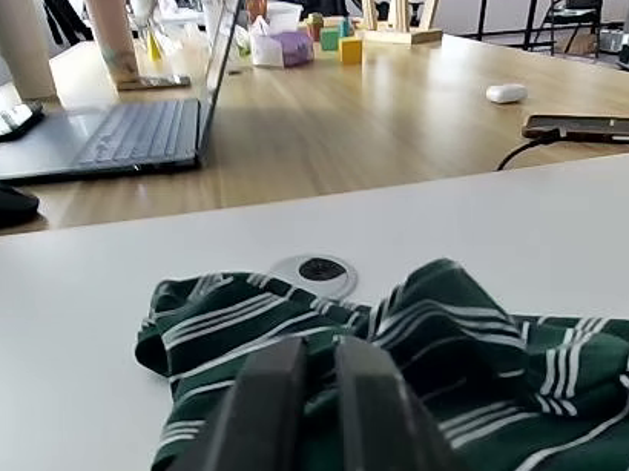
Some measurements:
From the camera, how far is the laptop at (158, 118)? In m, please. No need to be exact. Reply in plain English.
Answer: From the look of it, the laptop at (158, 118) is 0.58 m from the camera.
Tell me how far it is between the surface at (626, 161) and the bunched cloth at (540, 378). In m, please. No need to be exact. Reply in plain English.
Answer: The 3D distance between the surface at (626, 161) and the bunched cloth at (540, 378) comes to 0.35 m.
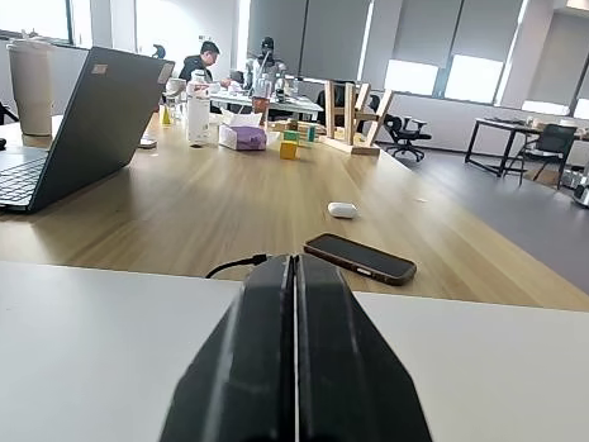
From the camera, how far is the wooden desk at (193, 208)? In m, please. No need to be exact. Reply in plain English.
Answer: From the look of it, the wooden desk at (193, 208) is 0.66 m from the camera.
Tell me how far it is between the laptop at (66, 127) and the phone at (359, 260). In m, please. No need to be exact. Reply in plain English.
Answer: The 3D distance between the laptop at (66, 127) and the phone at (359, 260) comes to 0.42 m.
